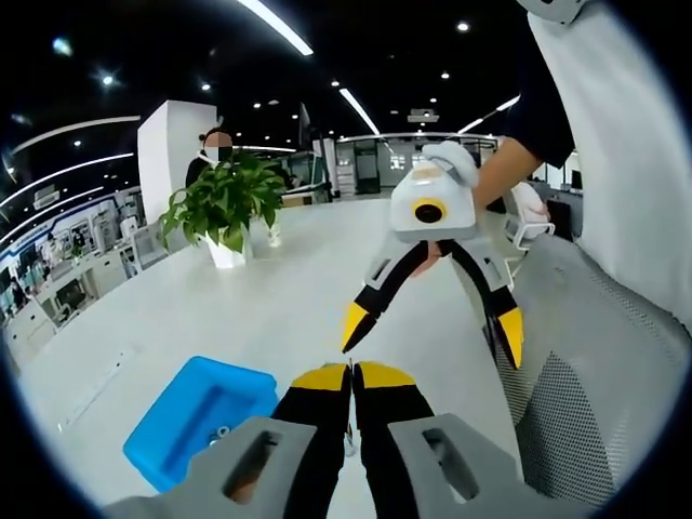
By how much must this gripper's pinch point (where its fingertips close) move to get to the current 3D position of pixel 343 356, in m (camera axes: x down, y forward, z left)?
(0.065, 0.161, 0.013)

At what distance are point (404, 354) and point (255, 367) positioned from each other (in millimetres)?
197

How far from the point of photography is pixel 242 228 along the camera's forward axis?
0.54 meters

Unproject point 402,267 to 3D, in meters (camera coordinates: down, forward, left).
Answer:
(0.007, 0.222, -0.052)

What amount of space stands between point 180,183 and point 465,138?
6.28 metres

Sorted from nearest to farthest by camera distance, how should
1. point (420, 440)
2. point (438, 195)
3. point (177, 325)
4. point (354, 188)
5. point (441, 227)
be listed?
1. point (420, 440)
2. point (438, 195)
3. point (441, 227)
4. point (177, 325)
5. point (354, 188)

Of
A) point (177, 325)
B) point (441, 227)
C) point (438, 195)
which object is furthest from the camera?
point (177, 325)

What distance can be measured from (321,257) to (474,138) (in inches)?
246.29

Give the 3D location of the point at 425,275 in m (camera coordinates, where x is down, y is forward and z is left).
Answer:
(0.030, 0.459, -0.157)

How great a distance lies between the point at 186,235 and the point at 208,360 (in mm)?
492

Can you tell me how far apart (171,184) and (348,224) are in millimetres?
2690

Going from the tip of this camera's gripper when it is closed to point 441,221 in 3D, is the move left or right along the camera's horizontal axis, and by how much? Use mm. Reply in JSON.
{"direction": "right", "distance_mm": 71}

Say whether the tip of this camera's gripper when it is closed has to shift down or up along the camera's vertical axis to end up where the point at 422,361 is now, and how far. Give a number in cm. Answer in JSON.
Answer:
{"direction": "down", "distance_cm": 6.4}

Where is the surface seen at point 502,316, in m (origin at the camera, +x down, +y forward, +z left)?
(0.044, 0.148, -0.120)

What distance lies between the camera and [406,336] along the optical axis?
0.972 feet

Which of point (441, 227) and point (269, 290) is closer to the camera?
point (441, 227)

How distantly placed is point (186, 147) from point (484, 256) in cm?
351.0

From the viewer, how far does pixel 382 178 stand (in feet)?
16.85

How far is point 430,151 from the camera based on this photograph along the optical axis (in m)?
0.18

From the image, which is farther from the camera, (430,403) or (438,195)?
(430,403)

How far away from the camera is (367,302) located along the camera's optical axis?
0.21 m

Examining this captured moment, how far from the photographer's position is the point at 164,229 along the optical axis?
0.45 m

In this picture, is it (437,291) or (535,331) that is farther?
(437,291)

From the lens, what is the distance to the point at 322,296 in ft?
1.40

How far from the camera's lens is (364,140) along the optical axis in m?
4.80

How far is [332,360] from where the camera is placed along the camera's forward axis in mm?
270

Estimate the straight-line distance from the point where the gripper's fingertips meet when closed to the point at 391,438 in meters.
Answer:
0.07
